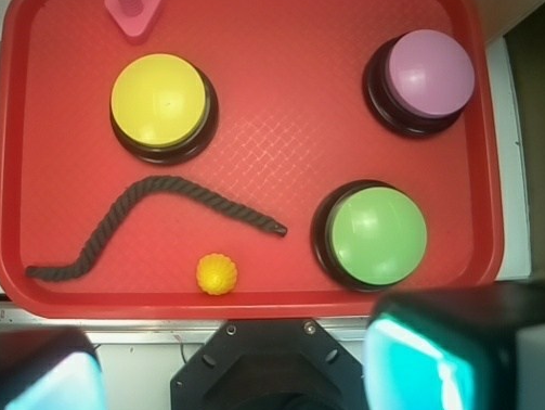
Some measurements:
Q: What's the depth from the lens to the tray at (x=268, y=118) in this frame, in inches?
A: Its depth is about 11.6 inches.
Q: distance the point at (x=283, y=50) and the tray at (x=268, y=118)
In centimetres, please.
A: Estimated: 6.1 centimetres.
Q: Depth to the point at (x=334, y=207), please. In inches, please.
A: 10.5 inches from the camera.
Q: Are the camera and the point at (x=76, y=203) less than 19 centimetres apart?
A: nope
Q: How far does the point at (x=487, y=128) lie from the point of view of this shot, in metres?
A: About 0.301 metres from the camera.
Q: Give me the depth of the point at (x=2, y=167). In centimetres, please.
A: The depth is 25.0 centimetres.
